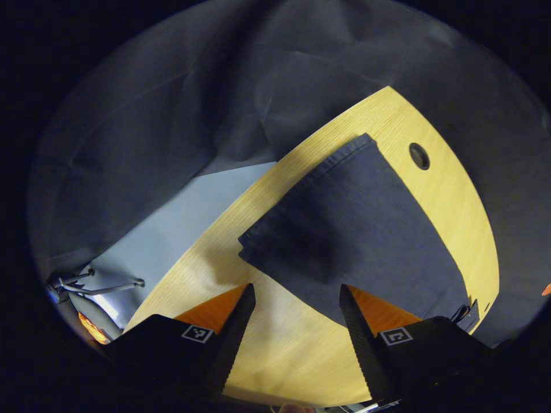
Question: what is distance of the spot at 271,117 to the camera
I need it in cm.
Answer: ~60.4 cm

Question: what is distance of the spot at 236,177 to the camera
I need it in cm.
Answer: ~100.1 cm

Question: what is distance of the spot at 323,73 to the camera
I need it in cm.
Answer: ~35.7 cm

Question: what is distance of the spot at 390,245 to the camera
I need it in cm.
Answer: ~19.5 cm

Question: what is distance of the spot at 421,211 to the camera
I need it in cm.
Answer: ~21.6 cm

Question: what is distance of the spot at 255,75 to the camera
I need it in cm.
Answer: ~40.0 cm

